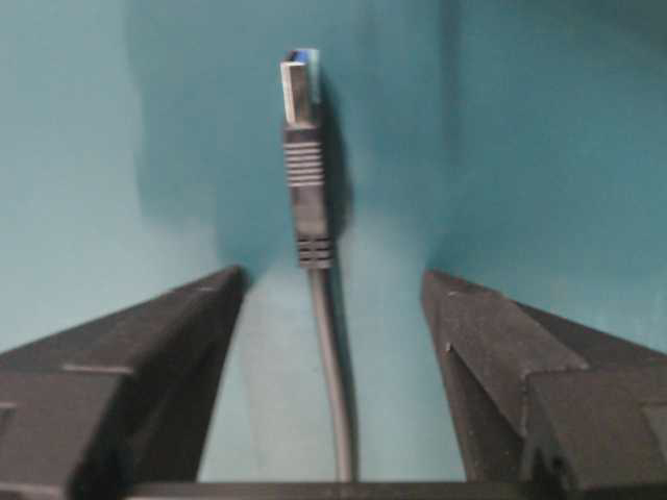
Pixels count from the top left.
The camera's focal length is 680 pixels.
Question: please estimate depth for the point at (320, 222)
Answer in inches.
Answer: 6.2 in from the camera.

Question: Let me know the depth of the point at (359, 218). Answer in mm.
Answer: Estimated at 166 mm.

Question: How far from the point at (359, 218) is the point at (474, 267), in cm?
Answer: The distance is about 3.1 cm.

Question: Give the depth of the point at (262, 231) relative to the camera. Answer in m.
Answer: The point at (262, 231) sits about 0.169 m away.

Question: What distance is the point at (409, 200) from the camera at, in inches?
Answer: Roughly 6.4 in.

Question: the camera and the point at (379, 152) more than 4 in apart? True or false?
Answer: true

